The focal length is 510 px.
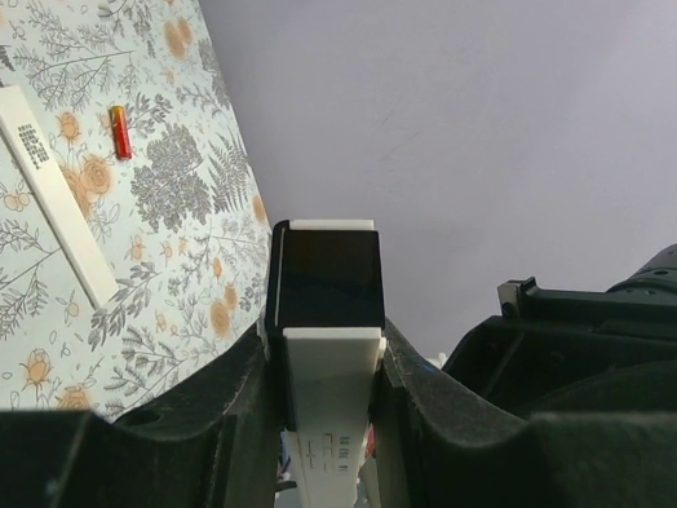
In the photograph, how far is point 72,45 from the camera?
0.38m

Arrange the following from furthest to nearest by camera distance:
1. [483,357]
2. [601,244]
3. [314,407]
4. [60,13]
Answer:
[601,244], [60,13], [483,357], [314,407]

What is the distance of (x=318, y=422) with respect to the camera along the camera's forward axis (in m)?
0.13

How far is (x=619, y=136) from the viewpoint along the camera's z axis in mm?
672

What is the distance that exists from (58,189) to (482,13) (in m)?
0.54

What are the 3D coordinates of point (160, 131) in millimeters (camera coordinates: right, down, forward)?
(-170, -117, 484)

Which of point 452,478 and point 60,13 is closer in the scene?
point 452,478

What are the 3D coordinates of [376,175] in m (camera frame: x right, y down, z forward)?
(0.055, -0.113, 0.735)

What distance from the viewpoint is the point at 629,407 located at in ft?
0.55

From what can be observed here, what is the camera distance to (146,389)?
386 millimetres

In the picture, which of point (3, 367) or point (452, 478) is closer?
point (452, 478)

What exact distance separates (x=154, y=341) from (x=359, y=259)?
1.144 feet

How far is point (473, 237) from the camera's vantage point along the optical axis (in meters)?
0.75

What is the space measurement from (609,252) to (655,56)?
265mm

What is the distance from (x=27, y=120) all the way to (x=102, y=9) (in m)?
0.17

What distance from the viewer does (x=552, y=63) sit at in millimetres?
649

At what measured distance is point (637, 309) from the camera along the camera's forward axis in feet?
0.62
